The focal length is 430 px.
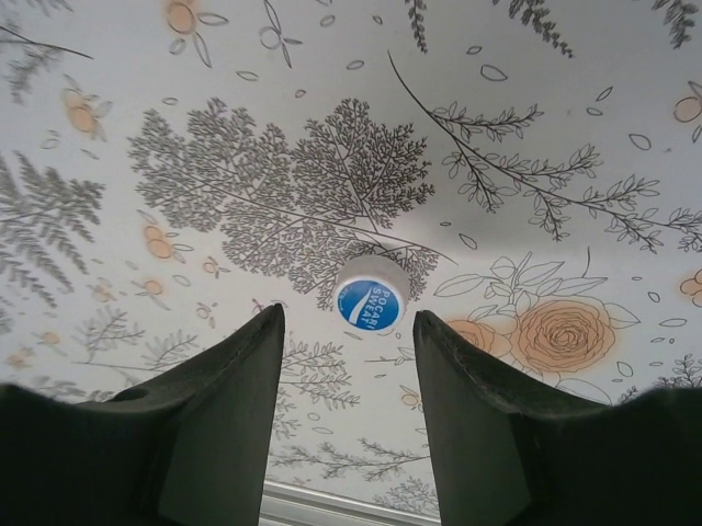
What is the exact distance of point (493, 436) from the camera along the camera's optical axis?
6.4 cm

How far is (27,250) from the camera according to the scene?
0.696 feet

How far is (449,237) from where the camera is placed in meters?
0.17

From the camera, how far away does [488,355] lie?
0.10 metres

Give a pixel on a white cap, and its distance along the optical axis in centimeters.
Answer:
(372, 294), 16.7 centimeters

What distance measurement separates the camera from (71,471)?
0.04 m

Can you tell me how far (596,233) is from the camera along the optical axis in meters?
0.15

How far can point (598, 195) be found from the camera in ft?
0.48

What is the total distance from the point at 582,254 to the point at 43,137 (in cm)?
21.9

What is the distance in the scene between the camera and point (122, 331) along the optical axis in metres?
0.23

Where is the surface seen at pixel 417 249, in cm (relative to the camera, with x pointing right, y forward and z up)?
(2.5, 17.0, 0.5)

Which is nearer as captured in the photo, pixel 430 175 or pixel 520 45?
pixel 520 45

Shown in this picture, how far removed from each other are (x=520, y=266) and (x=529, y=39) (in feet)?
0.26

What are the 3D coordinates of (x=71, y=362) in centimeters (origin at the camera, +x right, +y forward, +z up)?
(-16.6, 25.2, -6.0)

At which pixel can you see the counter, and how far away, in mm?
[329,88], 146 mm

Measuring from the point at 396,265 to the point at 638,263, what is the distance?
8.8cm

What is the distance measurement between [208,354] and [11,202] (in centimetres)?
16.7

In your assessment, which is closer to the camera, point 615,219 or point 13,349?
point 615,219

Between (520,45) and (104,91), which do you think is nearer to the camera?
(520,45)
